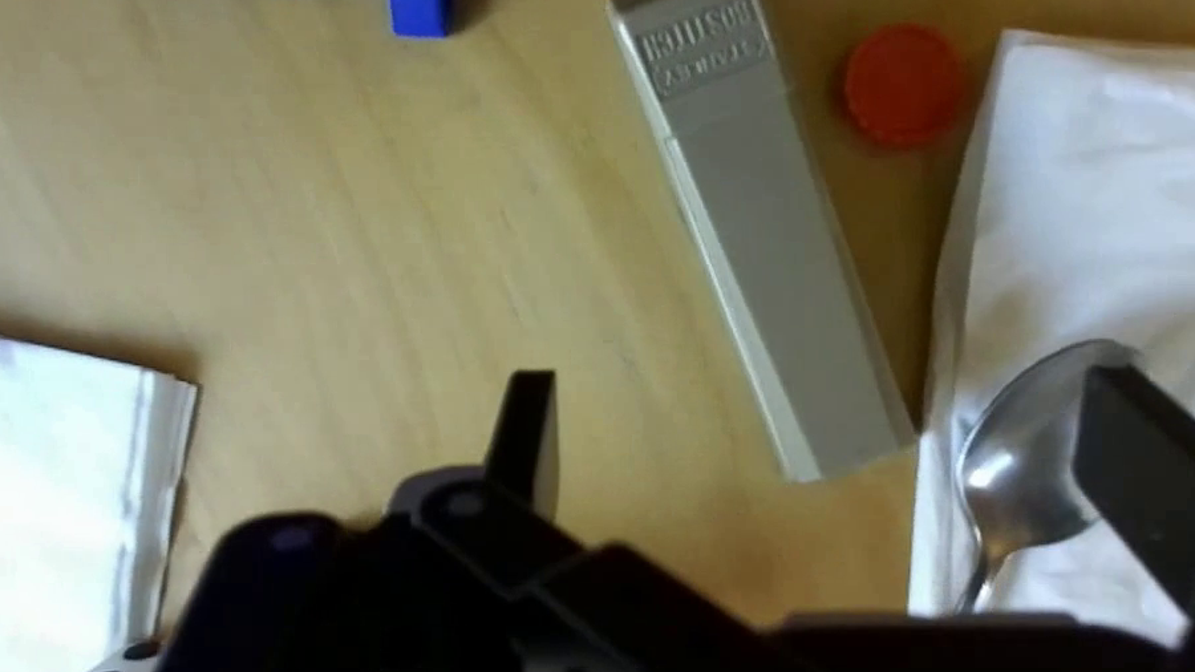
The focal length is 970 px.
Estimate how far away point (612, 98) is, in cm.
26.6
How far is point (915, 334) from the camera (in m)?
0.264
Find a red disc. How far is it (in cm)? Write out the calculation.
Pixel: (903, 90)
Opposite edges: (903, 24), (903, 146)
Size in the image = 146 − 24 = 122 px
Real size ≈ 3.2 cm
Depth = focal length × real size / size in the image = 970 × 3.2 / 122 = 25.4 cm
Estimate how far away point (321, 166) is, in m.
0.275
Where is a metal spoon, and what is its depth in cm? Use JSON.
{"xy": [1021, 496], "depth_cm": 24.5}
